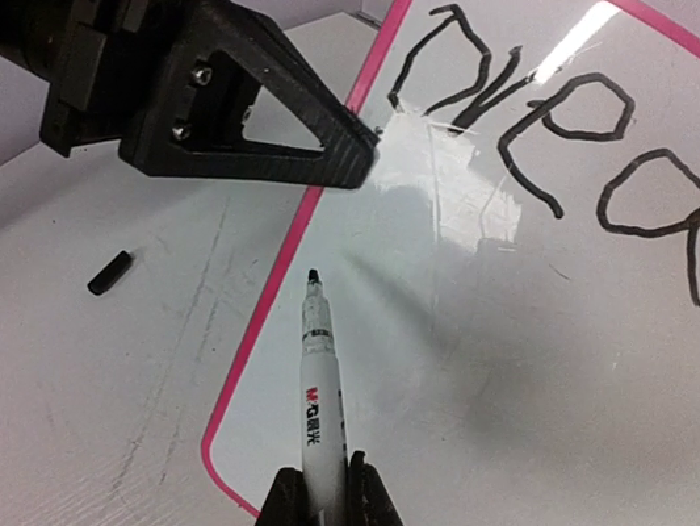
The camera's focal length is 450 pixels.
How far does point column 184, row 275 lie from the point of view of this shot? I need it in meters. Somewhere near 0.333 meters.
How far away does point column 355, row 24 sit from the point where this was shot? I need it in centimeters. 57.5 centimeters from the camera.
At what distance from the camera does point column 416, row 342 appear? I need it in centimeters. The camera is 15.7 centimeters from point column 416, row 342.
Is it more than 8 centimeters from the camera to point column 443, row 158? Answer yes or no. Yes
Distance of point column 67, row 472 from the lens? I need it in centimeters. Roughly 23.9 centimeters from the viewpoint.
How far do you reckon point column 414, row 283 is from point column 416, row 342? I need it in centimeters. Around 2.1 centimeters, point to point.
